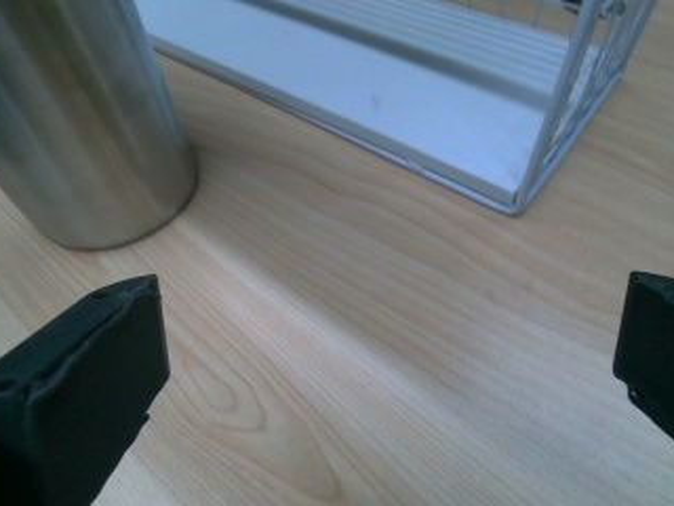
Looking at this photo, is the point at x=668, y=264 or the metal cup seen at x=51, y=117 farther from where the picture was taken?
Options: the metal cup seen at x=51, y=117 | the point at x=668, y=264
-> the point at x=668, y=264
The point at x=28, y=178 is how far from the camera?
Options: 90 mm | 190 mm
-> 190 mm
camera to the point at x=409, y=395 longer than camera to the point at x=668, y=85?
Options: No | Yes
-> No
